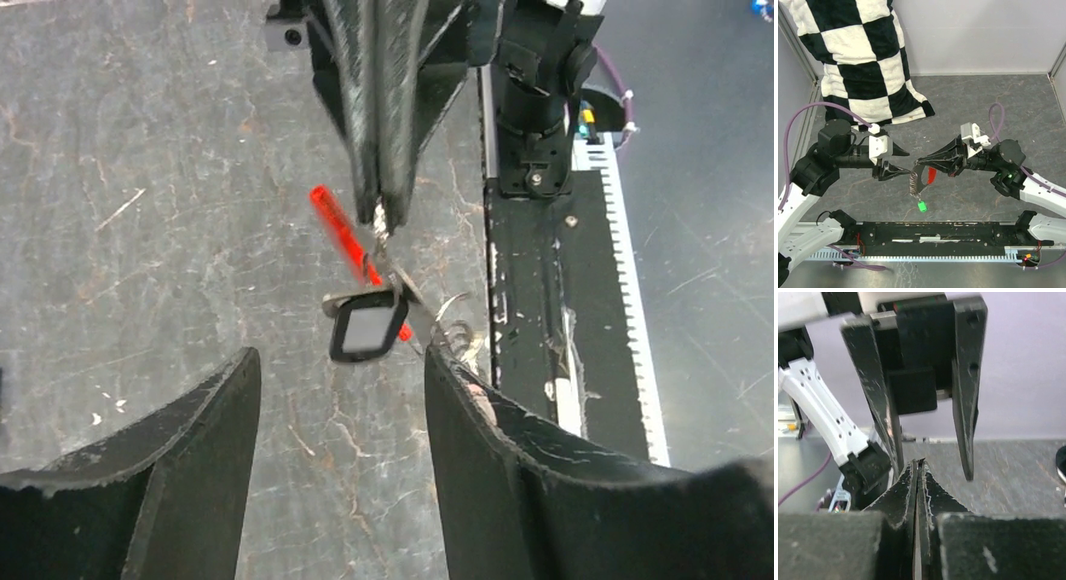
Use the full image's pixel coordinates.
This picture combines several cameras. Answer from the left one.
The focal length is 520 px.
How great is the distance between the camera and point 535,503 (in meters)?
0.063

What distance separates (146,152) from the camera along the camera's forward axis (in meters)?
0.584

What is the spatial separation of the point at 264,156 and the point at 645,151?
39.8 centimetres

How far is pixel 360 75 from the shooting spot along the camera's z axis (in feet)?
0.396

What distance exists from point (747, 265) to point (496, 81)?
30.6 cm

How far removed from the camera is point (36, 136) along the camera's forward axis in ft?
1.985

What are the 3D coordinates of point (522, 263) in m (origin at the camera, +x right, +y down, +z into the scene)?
(0.126, -0.025, 0.500)

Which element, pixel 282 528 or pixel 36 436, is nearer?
pixel 282 528

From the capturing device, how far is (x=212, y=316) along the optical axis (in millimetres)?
490

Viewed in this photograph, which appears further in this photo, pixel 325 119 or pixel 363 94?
pixel 325 119

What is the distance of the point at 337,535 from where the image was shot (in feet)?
1.327

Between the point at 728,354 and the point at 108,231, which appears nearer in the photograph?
the point at 728,354

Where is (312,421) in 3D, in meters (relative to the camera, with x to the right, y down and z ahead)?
(-0.064, 0.113, 0.444)

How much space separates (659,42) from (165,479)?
2.332 feet

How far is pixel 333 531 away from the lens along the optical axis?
15.98 inches

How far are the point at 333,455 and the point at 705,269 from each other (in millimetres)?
369

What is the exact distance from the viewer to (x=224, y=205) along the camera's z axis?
547 mm
